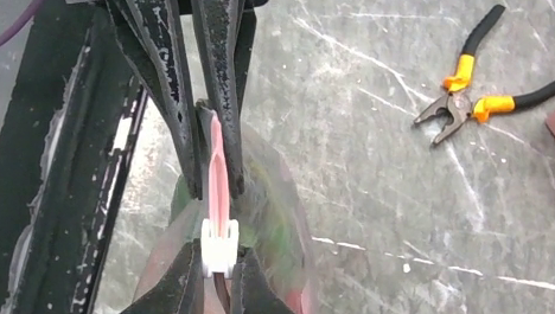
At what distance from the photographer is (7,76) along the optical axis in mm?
473

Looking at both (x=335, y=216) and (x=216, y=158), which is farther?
(x=335, y=216)

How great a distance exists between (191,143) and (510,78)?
0.411 meters

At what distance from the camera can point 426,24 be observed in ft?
1.620

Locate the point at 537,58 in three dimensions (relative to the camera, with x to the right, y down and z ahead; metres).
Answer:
(0.234, -0.088, 0.487)

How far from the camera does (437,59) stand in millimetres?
486

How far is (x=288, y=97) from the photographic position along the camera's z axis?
18.71 inches

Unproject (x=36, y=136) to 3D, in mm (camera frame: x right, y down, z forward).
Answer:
(-221, -19, 458)

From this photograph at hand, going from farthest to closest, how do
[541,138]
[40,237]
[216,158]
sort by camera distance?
[541,138]
[40,237]
[216,158]

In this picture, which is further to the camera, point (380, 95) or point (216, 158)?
point (380, 95)

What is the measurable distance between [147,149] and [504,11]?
35.2 centimetres

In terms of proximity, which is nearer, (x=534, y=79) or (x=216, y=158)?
(x=216, y=158)

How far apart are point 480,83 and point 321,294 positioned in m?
0.237

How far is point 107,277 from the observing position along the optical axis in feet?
1.422

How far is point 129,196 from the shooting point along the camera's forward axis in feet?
1.480

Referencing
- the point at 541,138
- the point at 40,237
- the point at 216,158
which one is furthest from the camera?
the point at 541,138

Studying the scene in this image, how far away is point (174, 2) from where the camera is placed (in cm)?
14.4

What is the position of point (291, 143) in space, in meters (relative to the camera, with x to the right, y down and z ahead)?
(0.011, -0.011, 0.465)

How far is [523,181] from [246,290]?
1.367 feet

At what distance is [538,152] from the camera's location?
0.466 meters

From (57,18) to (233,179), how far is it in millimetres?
411

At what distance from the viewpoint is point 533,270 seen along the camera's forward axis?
1.446ft

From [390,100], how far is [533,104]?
122mm
